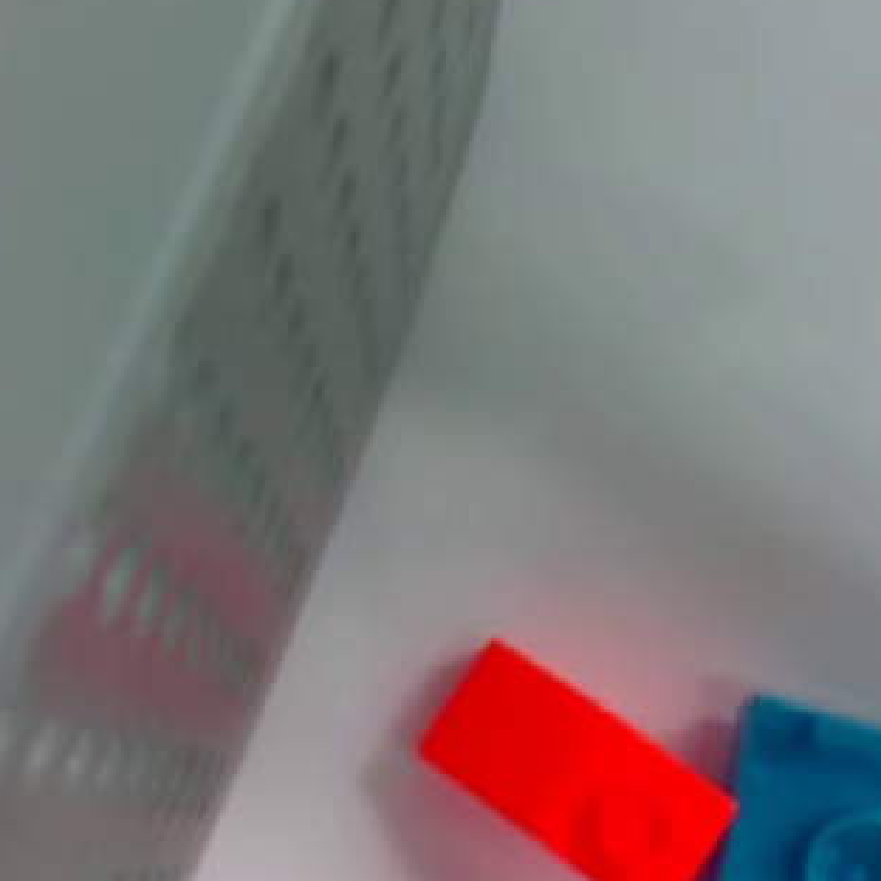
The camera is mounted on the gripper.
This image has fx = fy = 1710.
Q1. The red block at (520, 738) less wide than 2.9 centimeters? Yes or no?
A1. Yes

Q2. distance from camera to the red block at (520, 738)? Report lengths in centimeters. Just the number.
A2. 19

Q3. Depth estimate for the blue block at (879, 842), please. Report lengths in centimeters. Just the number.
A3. 19

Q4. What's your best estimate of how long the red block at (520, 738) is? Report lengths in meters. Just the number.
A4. 0.03

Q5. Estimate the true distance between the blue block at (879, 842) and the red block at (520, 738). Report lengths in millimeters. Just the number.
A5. 41

